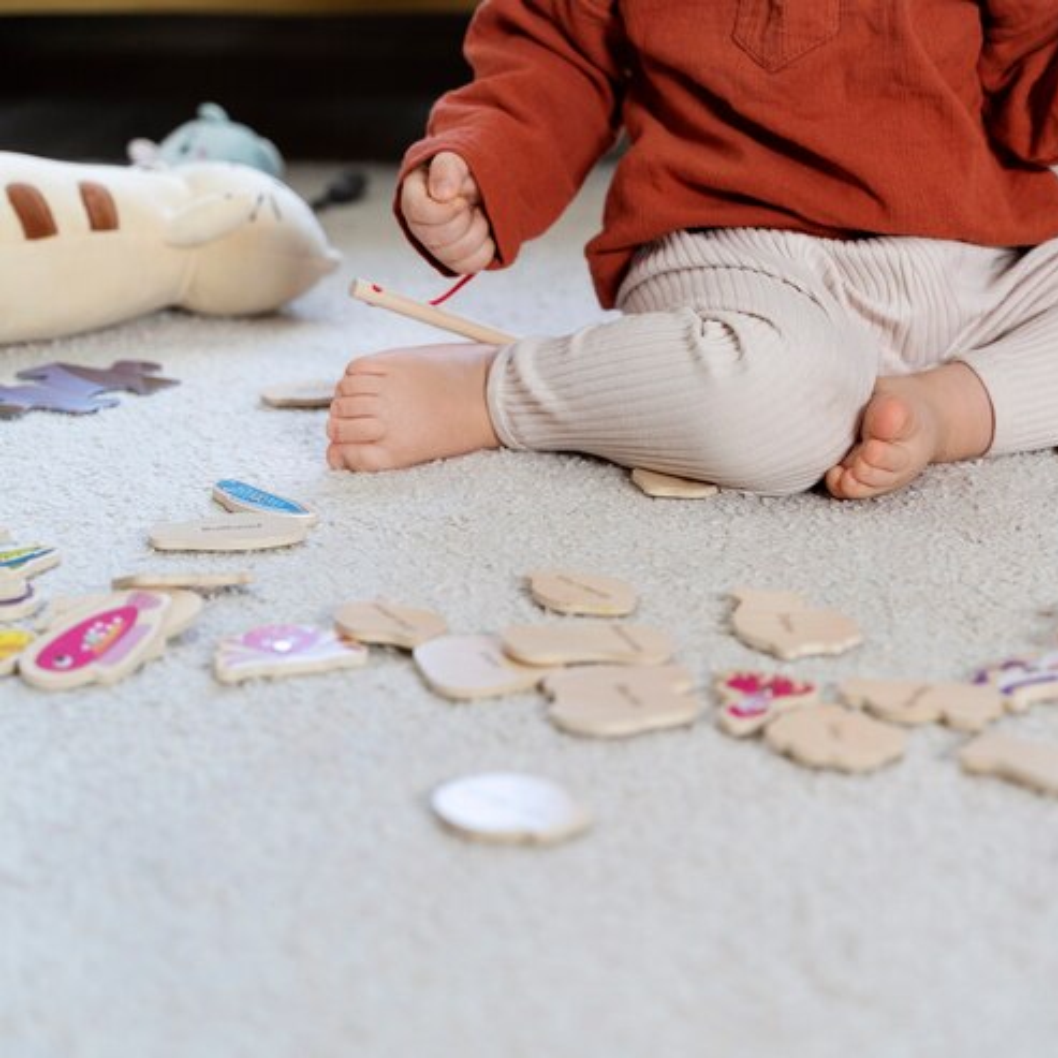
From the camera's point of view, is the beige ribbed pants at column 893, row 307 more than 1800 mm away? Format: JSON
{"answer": false}
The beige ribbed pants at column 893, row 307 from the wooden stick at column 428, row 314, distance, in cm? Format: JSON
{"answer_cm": 23.8}
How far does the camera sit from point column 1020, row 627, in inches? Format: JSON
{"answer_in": 44.7}
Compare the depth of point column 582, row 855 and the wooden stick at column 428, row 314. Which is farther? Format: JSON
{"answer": "wooden stick at column 428, row 314"}
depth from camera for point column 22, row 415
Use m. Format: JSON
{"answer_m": 1.401}
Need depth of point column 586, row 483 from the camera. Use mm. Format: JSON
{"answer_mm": 1296}
